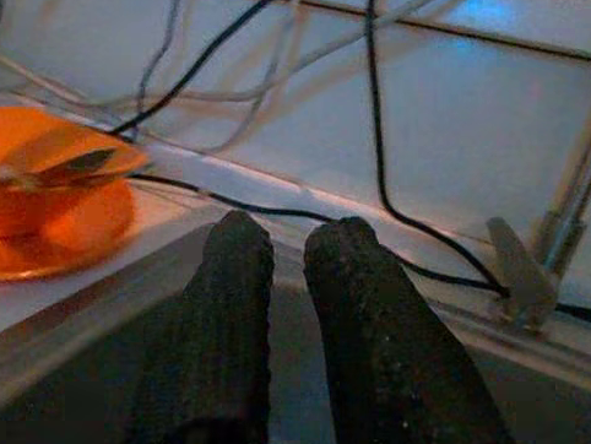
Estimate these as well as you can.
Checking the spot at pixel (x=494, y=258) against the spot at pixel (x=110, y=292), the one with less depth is the spot at pixel (x=110, y=292).
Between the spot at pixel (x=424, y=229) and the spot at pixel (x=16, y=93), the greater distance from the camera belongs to the spot at pixel (x=16, y=93).
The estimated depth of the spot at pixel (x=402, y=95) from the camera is 40.8 centimeters.
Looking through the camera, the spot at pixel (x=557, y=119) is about 37.8 centimeters away.
